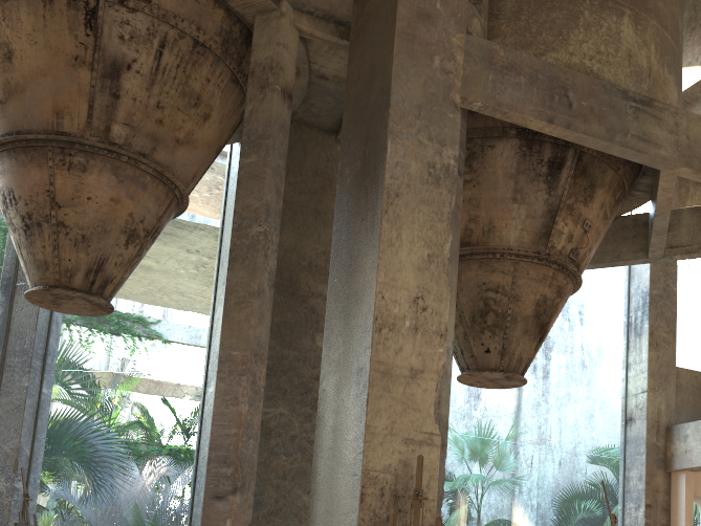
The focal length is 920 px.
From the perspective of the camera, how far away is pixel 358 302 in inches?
286

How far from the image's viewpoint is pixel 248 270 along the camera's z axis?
324 inches

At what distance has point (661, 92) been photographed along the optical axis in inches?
404

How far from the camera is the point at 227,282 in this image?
8272 mm

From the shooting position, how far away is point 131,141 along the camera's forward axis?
8.82 metres

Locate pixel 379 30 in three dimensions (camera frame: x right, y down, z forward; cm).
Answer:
(25, -189, 808)

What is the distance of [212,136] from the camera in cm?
956

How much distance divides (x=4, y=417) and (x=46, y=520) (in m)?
30.9

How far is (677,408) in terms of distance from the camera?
14448 millimetres

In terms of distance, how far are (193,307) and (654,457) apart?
137 feet

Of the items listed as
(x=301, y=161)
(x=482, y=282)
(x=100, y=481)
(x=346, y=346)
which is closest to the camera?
(x=346, y=346)

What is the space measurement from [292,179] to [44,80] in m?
3.18

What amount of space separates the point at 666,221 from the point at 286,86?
16.1 ft

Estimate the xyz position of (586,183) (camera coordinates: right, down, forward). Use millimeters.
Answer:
(2592, -857, 10317)

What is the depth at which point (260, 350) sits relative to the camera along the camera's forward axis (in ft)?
26.6

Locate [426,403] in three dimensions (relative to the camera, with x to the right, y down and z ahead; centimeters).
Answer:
(57, 105, 685)

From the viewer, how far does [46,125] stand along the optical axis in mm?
8641

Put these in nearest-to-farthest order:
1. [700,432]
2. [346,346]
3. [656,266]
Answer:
[346,346]
[700,432]
[656,266]

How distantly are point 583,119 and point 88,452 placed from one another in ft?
111

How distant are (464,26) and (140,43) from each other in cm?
288

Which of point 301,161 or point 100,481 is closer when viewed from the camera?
point 301,161

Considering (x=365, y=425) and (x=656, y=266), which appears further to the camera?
(x=656, y=266)

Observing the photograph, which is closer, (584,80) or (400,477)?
(400,477)
